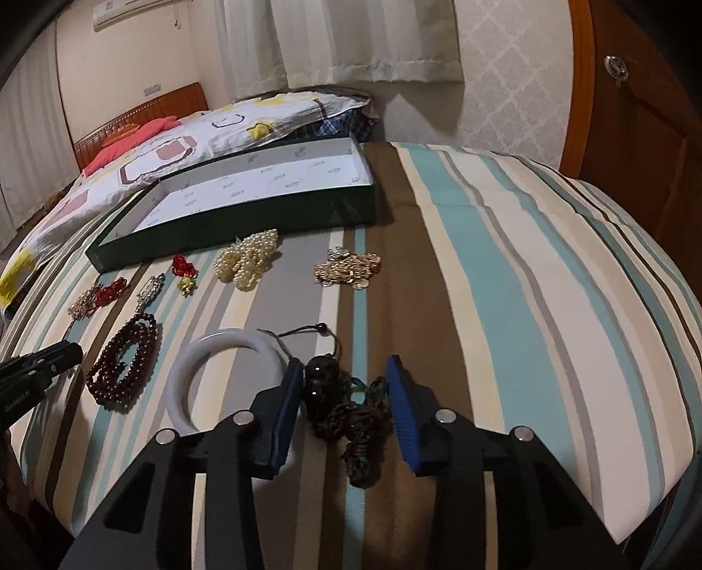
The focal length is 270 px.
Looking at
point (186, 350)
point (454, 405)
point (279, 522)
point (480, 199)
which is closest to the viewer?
point (279, 522)

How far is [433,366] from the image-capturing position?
0.126m

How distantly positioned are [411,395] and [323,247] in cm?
14.2

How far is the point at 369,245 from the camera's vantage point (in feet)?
0.647

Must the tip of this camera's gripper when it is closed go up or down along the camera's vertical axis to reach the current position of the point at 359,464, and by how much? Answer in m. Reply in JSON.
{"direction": "down", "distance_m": 0.029}

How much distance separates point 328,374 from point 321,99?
997mm

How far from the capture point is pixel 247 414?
2.91 inches

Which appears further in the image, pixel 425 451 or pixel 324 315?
pixel 324 315

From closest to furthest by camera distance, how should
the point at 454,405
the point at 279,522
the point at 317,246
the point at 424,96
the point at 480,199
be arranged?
the point at 279,522
the point at 454,405
the point at 317,246
the point at 480,199
the point at 424,96

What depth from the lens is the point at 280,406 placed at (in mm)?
82

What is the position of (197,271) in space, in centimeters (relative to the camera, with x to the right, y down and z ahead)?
(-12.1, -2.5, 20.0)

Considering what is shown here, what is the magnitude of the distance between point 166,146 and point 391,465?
3.145 ft

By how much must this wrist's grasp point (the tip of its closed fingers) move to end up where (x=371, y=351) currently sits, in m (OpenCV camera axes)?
(0.014, -0.010, 0.007)

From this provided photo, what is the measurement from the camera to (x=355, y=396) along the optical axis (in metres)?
0.118

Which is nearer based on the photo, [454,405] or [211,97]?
[454,405]

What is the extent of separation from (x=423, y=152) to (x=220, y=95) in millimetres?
2403

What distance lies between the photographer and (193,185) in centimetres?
35.8

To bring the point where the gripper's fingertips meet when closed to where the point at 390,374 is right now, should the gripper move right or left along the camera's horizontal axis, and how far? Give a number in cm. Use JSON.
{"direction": "right", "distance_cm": 1.9}

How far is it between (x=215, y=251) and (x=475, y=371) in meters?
0.218

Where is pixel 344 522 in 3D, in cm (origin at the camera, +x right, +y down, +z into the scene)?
(0.1, 8.8, 8.0)

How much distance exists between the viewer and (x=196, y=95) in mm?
1737

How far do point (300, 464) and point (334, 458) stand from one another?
15mm

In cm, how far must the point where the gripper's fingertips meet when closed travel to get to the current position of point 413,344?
3.9

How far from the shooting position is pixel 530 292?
15.0 centimetres

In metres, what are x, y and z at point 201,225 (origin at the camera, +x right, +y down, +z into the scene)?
(-0.123, -0.066, 0.205)

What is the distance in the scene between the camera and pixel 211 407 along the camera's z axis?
0.394 ft

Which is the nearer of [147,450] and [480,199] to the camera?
[147,450]
